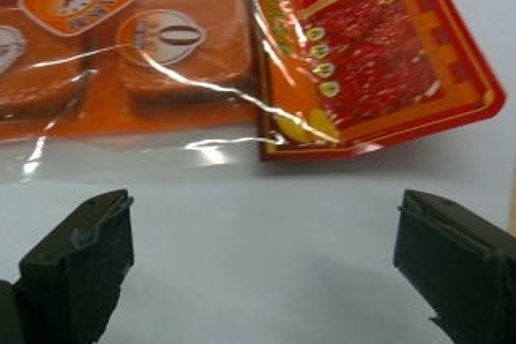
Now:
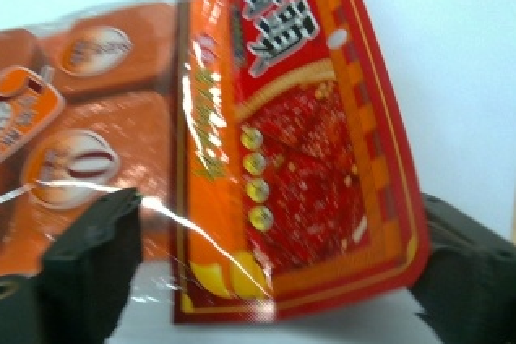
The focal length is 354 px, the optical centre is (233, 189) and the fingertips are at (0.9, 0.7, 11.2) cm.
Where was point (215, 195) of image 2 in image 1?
[288, 68]
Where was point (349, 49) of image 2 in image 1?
out of view
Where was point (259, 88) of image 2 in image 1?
out of view
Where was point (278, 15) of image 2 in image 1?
out of view
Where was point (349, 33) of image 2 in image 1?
out of view
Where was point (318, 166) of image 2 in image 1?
[384, 51]
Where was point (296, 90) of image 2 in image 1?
out of view
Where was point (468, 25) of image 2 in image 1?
out of view
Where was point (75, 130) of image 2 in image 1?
[160, 10]
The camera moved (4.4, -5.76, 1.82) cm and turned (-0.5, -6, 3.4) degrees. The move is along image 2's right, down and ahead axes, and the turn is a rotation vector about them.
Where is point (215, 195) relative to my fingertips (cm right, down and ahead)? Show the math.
Match in image 1: (288, 68)
Lens distortion: small
Corrected for the turn = (288, 68) rotated by (0.5, 6, -3.4) degrees = (319, 58)
Shift in y = 58 - 195 = -137 px
Pixels from centre = 58 - 189 = -131 px
Depth = (focal length × move down - pixels from centre × move ahead) / shift = (354 × (-5.76) - (-131) × 1.82) / (-137) = (-2039.04 - (-238.42)) / (-137) = -1800.62 / (-137) = 13.1 cm
Right of the camera = (x - centre x) × depth / focal length = (215 - 233) × 13.1 / 354 = -0.7 cm
Down from the camera = (y - centre y) × depth / focal length = (195 - 189) × 13.1 / 354 = 0.2 cm
From the fingertips = (right, down, depth) - fingertips = (-0.7, 0.2, 13.1) - (0.9, 0.7, 11.2) = (-1.6, -0.5, 1.9) cm
Would closing now pinch that exact spot? no
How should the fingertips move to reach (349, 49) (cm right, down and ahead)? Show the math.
Match in image 1: out of view, so can't triangulate
Estimated depth ≈ 12.2 cm
Right of the camera = (x - centre x) × depth / focal length = (349 - 233) × 12.2 / 354 = 4.0 cm
Down from the camera = (y - centre y) × depth / focal length = (49 - 189) × 12.2 / 354 = -4.8 cm
From the fingertips = (right, down, depth) - fingertips = (4.0, -4.8, 12.2) - (0.9, 0.7, 11.2) = (3.1, -5.5, 1.0) cm
Would closing now pinch that exact spot? no
